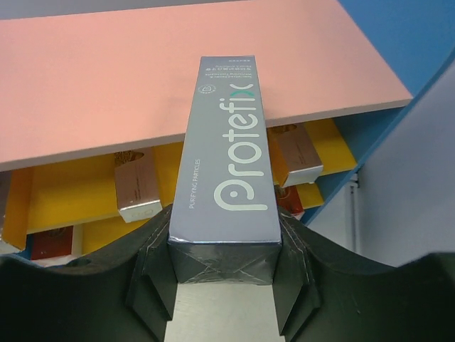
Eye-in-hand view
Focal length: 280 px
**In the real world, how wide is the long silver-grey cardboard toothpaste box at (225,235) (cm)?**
4.3

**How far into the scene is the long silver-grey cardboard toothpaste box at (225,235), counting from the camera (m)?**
0.108

